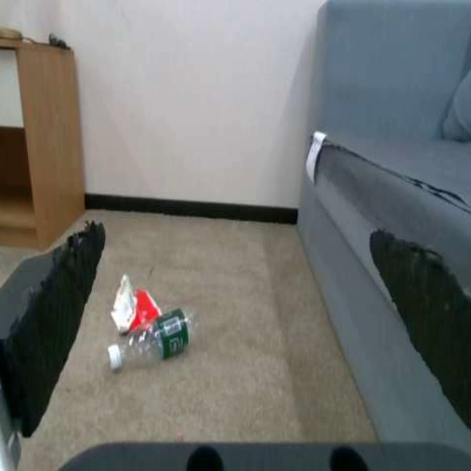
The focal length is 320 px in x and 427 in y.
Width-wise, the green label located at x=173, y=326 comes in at 2 in.
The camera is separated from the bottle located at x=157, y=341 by 24 in.
